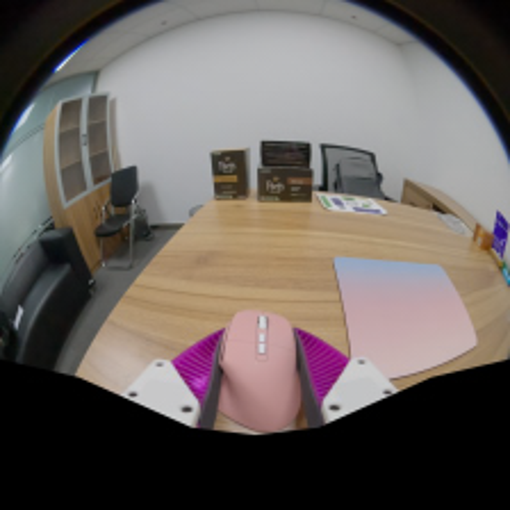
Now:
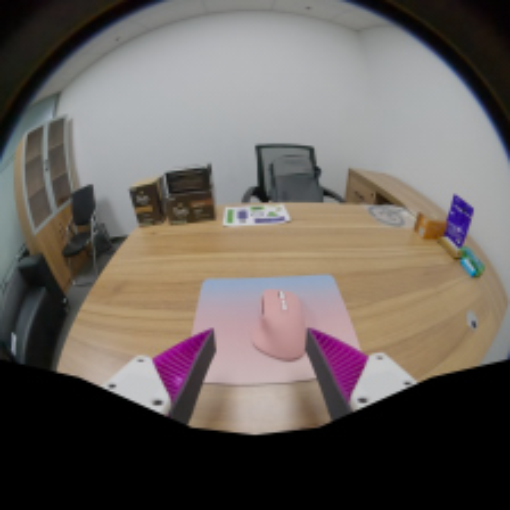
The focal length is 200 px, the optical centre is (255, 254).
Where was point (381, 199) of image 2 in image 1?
[438, 210]
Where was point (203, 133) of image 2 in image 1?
[263, 127]
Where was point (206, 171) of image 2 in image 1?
[308, 148]
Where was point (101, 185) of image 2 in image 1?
[145, 169]
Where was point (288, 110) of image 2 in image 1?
[347, 114]
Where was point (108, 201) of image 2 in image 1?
[151, 186]
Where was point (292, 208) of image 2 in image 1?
[381, 203]
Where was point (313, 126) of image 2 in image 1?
[370, 133]
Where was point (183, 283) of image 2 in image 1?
[306, 259]
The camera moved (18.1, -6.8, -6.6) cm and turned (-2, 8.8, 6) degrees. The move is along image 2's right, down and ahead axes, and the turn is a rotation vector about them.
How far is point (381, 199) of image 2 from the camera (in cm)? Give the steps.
In image 1: (438, 210)
Lens distortion: too large to triangulate
Depth by eye ≈ 102.8 cm
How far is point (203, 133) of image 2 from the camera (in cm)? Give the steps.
In image 1: (263, 127)
Lens distortion: too large to triangulate
Depth by eye ≈ 142.1 cm
